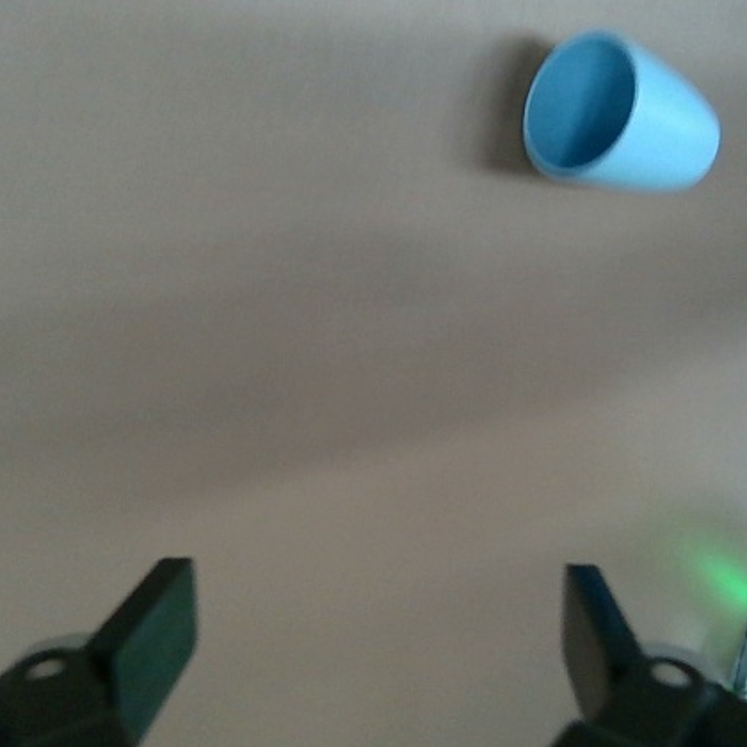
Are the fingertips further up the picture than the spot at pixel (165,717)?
Yes

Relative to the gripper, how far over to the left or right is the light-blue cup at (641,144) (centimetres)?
Right 12.0 centimetres

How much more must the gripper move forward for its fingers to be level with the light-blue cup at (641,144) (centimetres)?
19.6 centimetres

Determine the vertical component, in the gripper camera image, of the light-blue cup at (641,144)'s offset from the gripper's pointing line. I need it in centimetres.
Up 14.8 centimetres

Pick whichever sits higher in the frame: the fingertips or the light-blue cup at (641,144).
The light-blue cup at (641,144)

